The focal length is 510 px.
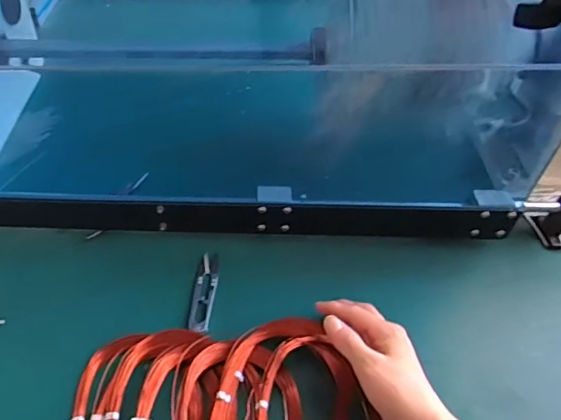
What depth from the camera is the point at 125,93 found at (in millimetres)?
805

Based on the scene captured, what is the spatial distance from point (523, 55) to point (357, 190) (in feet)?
0.790

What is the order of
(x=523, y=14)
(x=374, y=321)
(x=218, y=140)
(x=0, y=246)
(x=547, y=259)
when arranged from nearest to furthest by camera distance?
1. (x=523, y=14)
2. (x=374, y=321)
3. (x=0, y=246)
4. (x=547, y=259)
5. (x=218, y=140)

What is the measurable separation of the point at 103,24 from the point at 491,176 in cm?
73.0

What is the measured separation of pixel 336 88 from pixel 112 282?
35.3 cm

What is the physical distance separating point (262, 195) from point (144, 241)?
0.151 meters

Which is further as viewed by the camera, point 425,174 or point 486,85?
point 425,174

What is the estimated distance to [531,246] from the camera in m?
0.648

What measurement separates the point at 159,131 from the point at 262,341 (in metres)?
0.450

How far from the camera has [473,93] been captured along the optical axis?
598 millimetres

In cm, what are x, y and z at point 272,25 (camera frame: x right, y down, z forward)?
(-1.5, -29.5, 82.0)

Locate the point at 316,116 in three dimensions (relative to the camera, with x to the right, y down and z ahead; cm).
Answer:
(4.3, -12.0, 66.8)

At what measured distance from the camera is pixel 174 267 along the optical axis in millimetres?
563

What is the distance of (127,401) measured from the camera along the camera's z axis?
1.430 feet

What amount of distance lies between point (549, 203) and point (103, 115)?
0.632 m

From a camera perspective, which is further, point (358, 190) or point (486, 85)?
point (358, 190)

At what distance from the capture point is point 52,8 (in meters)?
0.977

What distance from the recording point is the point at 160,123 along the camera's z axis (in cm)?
81.6

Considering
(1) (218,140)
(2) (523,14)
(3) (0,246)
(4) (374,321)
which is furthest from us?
(1) (218,140)

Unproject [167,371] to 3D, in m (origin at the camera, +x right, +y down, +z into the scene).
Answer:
(-0.103, 0.145, 0.455)

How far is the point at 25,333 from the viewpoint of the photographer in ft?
1.631

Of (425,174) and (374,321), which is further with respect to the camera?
(425,174)

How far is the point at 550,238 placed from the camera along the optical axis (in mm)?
645
